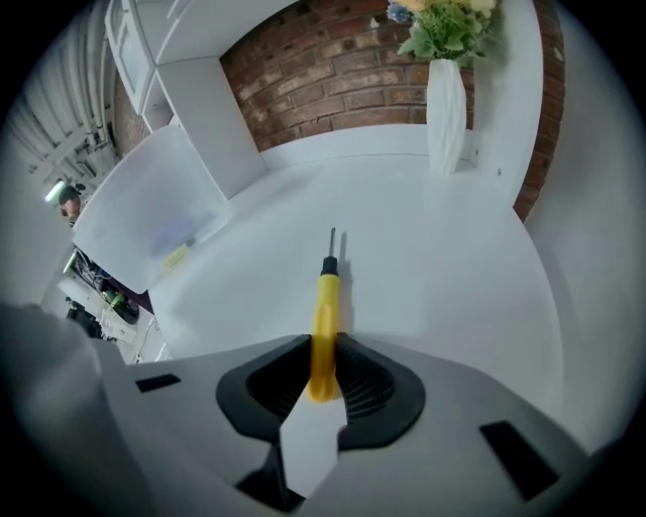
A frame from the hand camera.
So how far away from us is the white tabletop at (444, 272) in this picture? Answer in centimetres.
12.3cm
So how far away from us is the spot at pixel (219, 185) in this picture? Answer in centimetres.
40.2cm
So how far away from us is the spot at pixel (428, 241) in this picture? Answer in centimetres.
14.9cm
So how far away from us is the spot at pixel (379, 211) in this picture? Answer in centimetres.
20.1cm
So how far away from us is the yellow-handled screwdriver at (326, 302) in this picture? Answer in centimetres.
12.1cm
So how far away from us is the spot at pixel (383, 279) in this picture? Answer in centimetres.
13.7cm
